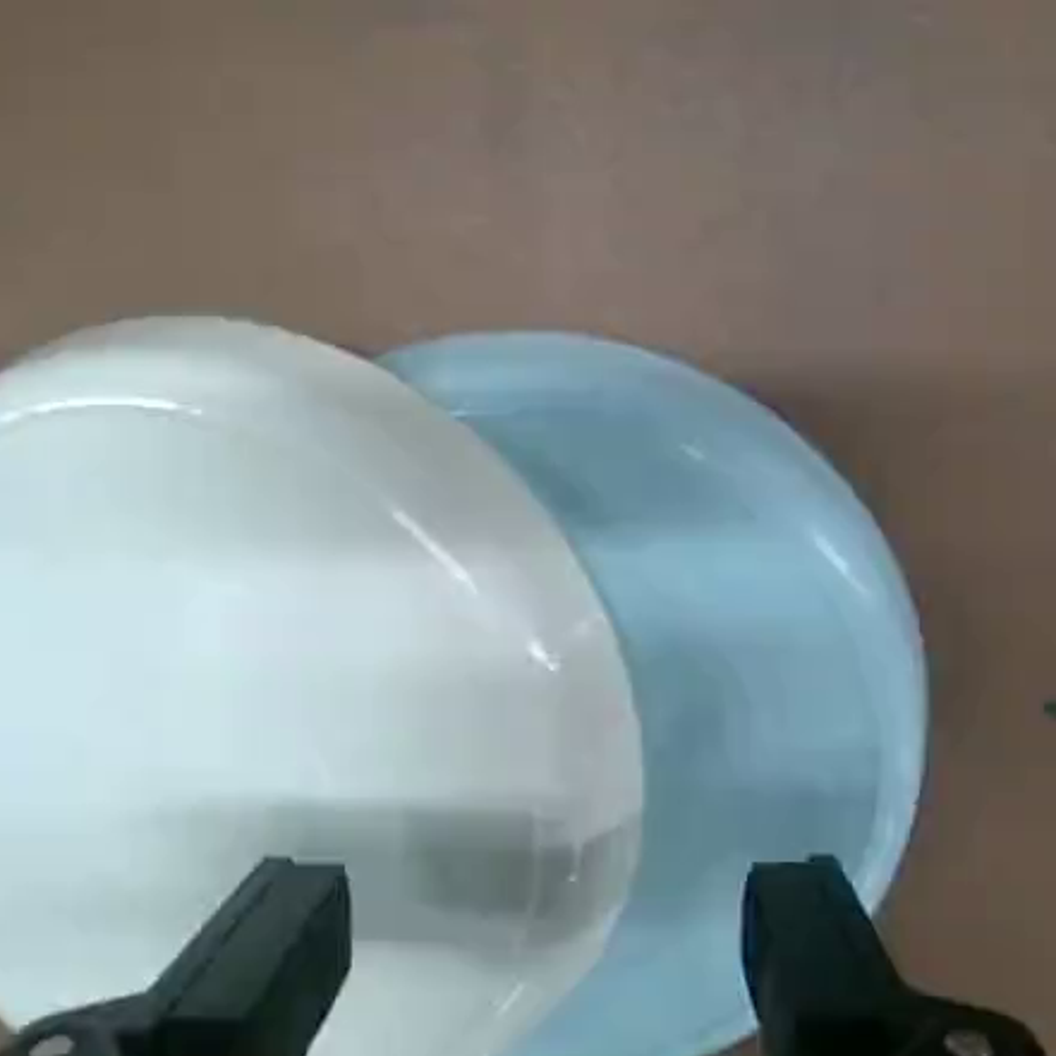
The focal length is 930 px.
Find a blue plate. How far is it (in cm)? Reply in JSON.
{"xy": [760, 650], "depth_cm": 18.8}
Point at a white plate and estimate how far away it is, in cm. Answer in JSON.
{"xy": [199, 695], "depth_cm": 17.0}
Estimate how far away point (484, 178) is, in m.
0.186
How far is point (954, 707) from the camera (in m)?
0.215
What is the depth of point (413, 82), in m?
0.182
